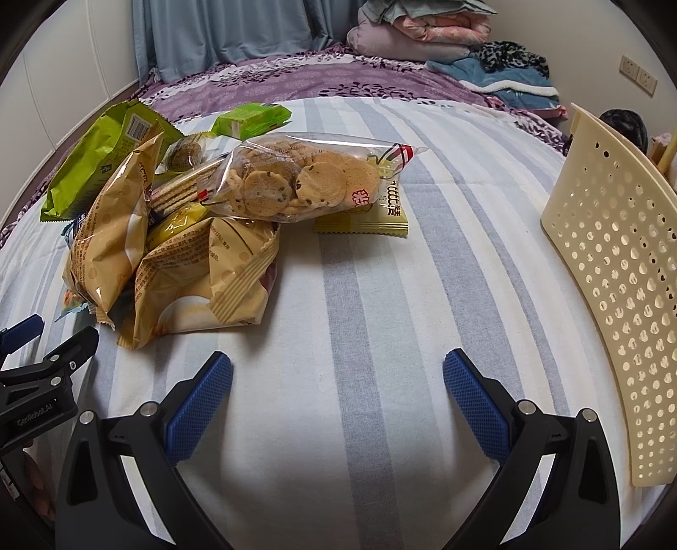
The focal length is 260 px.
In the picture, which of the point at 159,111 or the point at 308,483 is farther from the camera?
the point at 159,111

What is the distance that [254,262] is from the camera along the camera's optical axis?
0.104 meters

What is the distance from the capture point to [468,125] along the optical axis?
29.1 cm

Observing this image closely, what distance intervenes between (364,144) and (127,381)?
0.175m

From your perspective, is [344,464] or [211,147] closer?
[344,464]

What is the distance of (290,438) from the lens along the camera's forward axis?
89mm

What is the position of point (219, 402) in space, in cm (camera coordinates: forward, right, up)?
(9.0, -4.8, -5.0)

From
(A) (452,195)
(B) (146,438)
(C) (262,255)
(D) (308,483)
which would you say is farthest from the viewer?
(A) (452,195)

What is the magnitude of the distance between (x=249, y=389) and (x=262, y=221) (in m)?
0.075

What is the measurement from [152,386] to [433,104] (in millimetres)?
763

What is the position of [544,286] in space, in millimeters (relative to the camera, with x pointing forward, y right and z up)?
(129, 134, -5)

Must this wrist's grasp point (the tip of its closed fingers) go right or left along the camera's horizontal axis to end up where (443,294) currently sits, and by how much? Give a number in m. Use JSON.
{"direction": "right", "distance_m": 0.054}

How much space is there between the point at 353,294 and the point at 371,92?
0.669 meters

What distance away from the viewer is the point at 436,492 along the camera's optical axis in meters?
0.074

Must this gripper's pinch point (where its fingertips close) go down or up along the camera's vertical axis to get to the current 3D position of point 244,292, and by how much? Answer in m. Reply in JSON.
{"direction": "up", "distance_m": 0.031}

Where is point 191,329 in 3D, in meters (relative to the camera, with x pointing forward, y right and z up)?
(0.115, -0.073, -0.026)

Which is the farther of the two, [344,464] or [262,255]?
[262,255]

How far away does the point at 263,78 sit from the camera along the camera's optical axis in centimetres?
65.8

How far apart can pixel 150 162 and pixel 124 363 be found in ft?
0.371

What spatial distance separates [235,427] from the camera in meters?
0.091

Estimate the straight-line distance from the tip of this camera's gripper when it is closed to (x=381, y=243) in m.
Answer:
0.064

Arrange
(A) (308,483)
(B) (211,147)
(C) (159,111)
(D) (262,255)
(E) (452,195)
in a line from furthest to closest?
(C) (159,111) → (B) (211,147) → (E) (452,195) → (D) (262,255) → (A) (308,483)

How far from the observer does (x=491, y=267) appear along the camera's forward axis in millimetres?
137

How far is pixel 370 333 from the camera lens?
11.6 cm

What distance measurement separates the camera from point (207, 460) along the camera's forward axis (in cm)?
8.0

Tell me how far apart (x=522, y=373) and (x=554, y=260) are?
0.320 feet

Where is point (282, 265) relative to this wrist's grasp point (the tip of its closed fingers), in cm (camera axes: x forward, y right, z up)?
(0.9, -3.1, 4.4)
